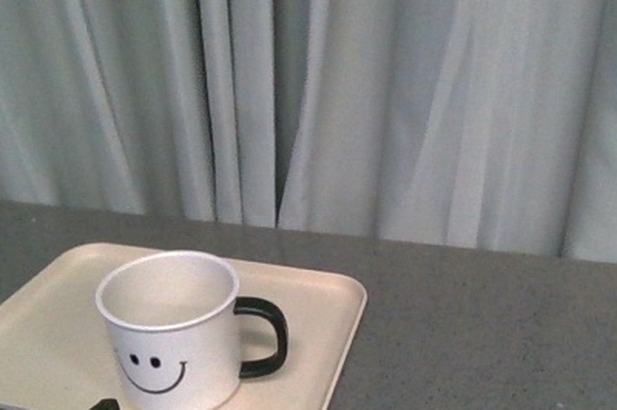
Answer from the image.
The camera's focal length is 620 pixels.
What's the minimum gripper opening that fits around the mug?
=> approx. 107 millimeters
